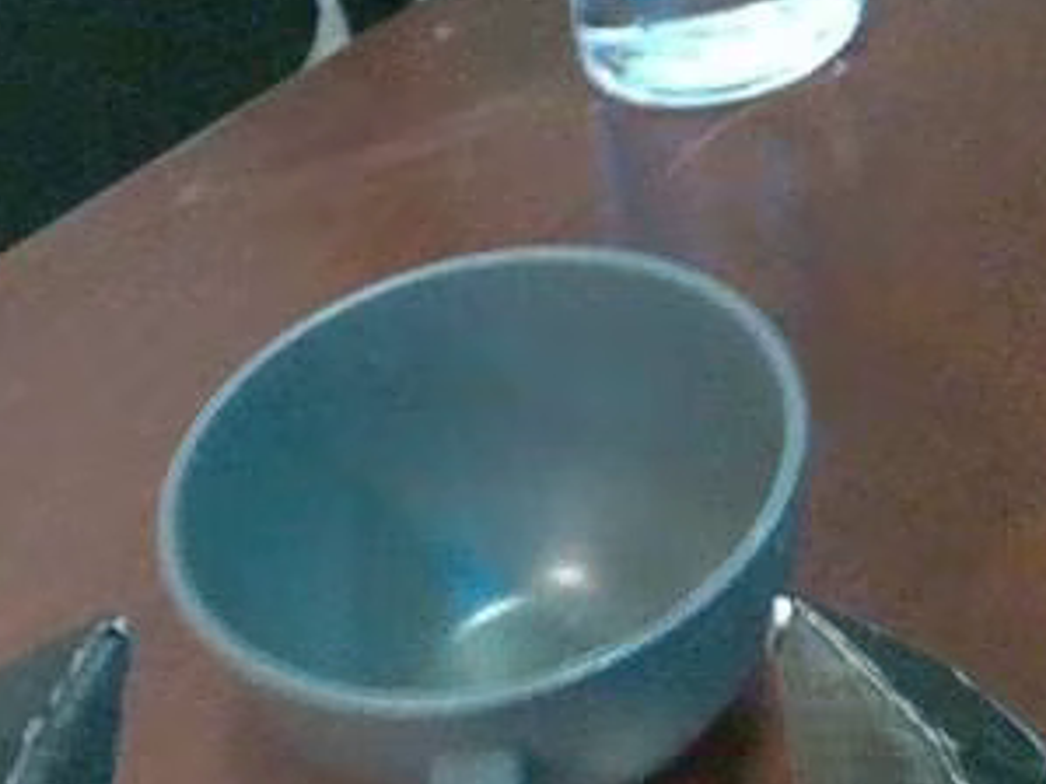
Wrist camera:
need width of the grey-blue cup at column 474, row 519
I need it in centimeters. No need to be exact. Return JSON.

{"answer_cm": 9}

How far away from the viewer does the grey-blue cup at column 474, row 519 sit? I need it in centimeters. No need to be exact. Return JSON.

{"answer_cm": 27}

